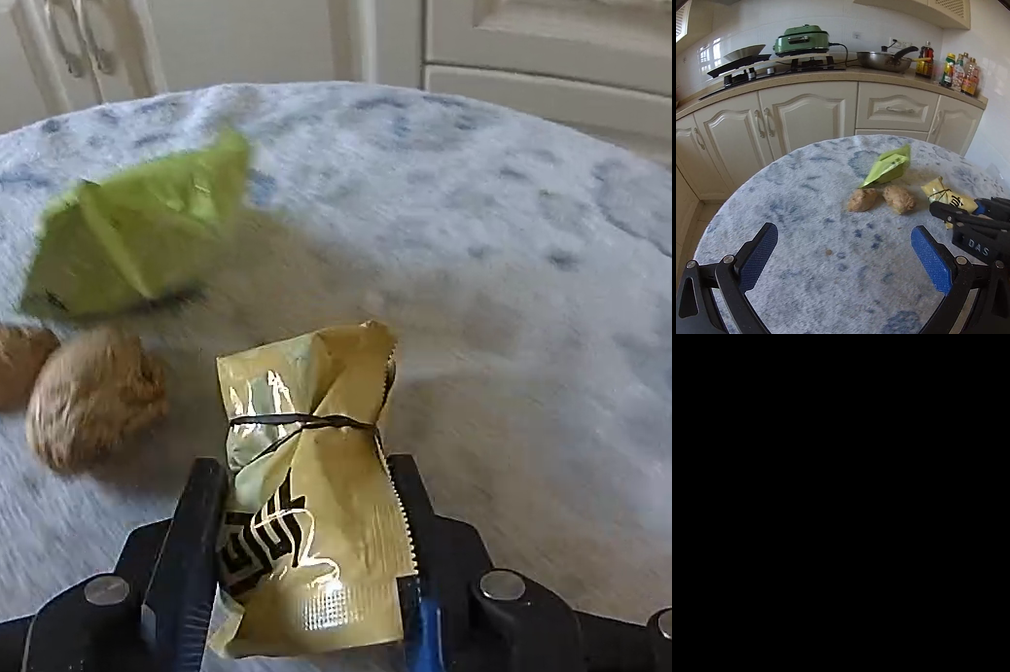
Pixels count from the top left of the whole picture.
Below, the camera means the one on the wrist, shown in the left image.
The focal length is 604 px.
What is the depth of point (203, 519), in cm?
9.3
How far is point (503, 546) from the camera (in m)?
0.117
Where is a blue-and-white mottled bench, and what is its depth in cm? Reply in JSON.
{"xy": [650, 362], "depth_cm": 14.0}
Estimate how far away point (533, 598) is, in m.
0.072
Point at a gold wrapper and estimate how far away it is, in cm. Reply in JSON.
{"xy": [310, 509], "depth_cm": 9.5}
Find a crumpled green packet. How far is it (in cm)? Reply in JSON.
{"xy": [141, 240], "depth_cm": 12.7}
